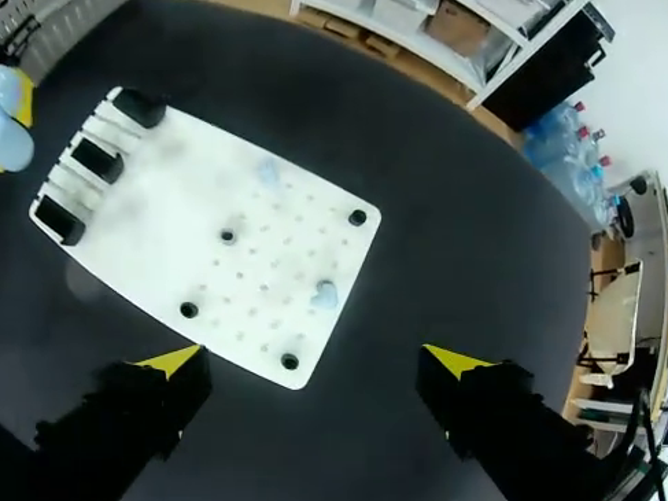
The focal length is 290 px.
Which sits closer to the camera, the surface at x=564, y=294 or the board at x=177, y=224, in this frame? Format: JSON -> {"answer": "board at x=177, y=224"}
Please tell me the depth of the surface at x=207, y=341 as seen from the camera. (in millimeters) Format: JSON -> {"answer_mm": 186}
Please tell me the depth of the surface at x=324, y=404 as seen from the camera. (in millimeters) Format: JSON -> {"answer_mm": 204}
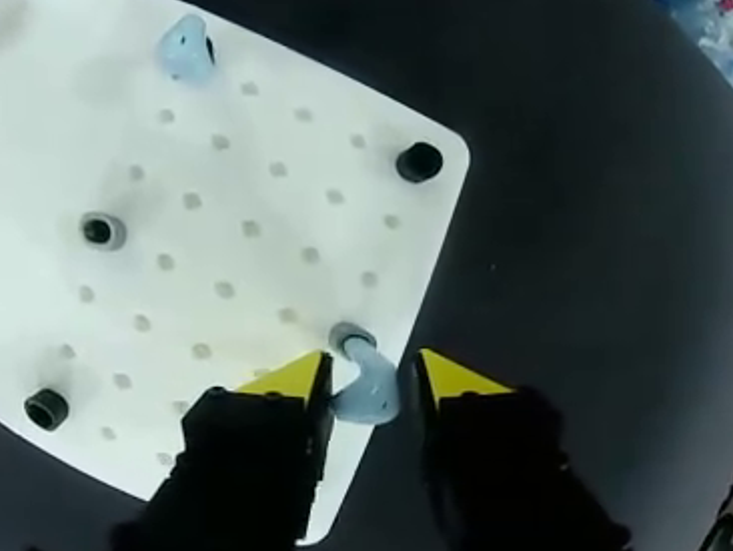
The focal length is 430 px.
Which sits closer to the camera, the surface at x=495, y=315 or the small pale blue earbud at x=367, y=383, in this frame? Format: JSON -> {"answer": "small pale blue earbud at x=367, y=383"}
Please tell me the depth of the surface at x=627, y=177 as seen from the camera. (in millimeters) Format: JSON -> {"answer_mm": 181}
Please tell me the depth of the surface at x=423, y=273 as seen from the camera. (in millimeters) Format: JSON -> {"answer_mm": 140}
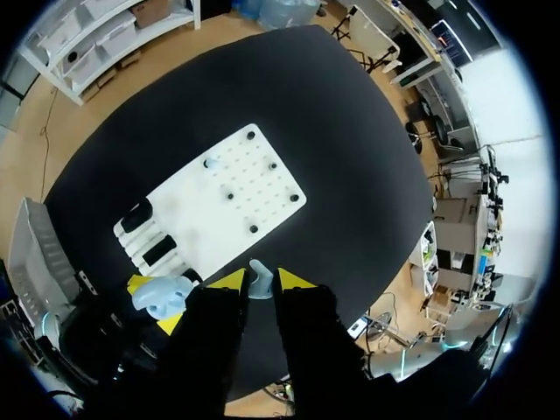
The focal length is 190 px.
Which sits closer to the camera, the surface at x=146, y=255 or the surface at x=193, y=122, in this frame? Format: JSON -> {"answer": "surface at x=146, y=255"}
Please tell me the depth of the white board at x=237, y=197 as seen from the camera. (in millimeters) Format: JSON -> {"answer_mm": 276}
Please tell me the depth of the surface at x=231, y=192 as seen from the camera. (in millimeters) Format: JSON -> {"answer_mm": 273}
